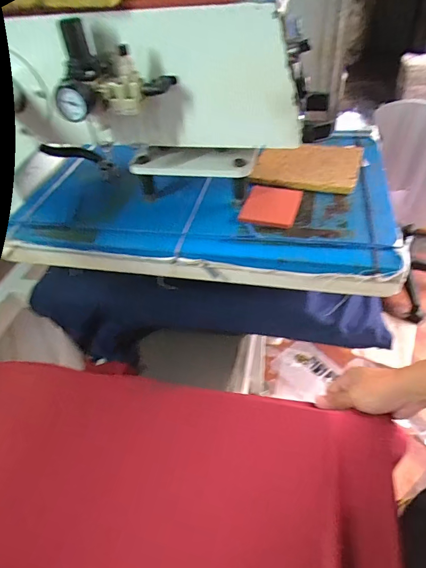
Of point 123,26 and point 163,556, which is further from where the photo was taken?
point 123,26

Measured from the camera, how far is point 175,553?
0.375 metres

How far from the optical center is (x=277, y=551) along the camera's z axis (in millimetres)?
382

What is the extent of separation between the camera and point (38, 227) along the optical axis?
571mm

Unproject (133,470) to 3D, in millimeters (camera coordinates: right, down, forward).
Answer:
(-94, 221, 425)

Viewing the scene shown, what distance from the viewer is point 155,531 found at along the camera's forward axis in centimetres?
38.6

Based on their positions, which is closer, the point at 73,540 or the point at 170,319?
the point at 73,540

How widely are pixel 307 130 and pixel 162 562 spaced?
531 mm

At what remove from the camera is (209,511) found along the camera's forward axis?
1.325ft

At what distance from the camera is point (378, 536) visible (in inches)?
15.23

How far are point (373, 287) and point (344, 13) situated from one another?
3.831 feet

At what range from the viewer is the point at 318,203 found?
0.547 metres

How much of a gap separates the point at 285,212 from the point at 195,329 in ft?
0.825

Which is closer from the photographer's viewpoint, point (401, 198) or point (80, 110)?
point (80, 110)

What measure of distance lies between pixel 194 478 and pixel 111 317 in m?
0.301

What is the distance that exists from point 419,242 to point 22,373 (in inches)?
76.06

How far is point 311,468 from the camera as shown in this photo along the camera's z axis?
423 mm

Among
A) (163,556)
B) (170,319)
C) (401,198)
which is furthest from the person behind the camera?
(401,198)

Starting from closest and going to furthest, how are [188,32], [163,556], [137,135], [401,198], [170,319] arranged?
[163,556] → [188,32] → [137,135] → [170,319] → [401,198]

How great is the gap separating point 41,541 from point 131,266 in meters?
0.341

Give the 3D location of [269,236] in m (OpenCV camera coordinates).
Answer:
(0.079, -0.065, 0.498)

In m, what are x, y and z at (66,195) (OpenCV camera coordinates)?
(-0.253, -0.154, 0.621)

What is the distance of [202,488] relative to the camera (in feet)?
1.371
